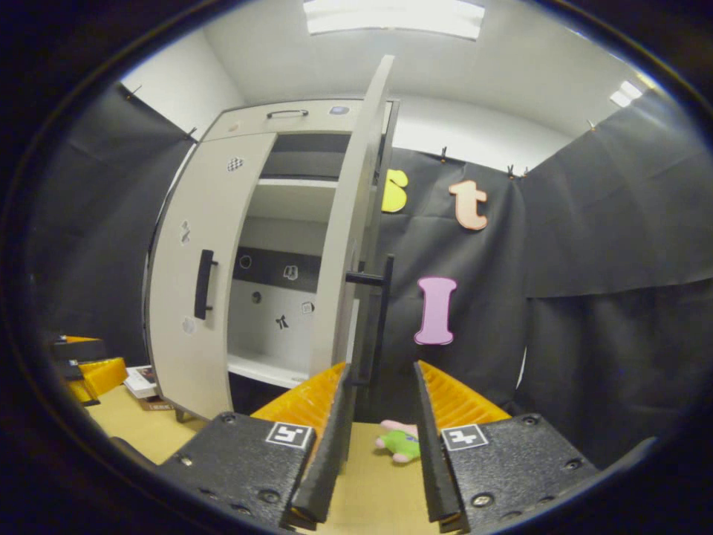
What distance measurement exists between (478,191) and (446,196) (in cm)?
17.2

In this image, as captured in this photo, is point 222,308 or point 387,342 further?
point 387,342

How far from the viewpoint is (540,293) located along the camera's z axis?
76.1 cm

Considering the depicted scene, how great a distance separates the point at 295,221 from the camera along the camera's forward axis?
28.01 inches

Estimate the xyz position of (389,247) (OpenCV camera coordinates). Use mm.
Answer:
(134, -95, 959)

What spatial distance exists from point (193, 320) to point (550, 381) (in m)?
1.221

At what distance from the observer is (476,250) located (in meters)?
0.912

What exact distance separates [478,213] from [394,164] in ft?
1.548

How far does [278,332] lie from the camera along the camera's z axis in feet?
2.364

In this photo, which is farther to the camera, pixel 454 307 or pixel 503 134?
pixel 503 134

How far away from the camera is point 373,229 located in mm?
408

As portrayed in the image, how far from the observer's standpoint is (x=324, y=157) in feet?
1.877

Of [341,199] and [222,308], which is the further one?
[222,308]

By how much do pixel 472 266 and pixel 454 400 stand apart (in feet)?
3.051

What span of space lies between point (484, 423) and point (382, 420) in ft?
3.485

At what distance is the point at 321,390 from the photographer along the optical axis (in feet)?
0.351

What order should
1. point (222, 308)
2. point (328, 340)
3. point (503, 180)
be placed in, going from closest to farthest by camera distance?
point (328, 340)
point (222, 308)
point (503, 180)

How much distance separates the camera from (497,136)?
132.9 cm

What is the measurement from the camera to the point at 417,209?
98.0cm

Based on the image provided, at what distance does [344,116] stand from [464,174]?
0.778 meters

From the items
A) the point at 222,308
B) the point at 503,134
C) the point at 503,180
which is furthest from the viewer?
the point at 503,134

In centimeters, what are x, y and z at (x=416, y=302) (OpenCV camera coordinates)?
(23.5, 15.9, 91.0)

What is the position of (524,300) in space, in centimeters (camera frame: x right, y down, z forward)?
(73.1, 16.3, 84.5)
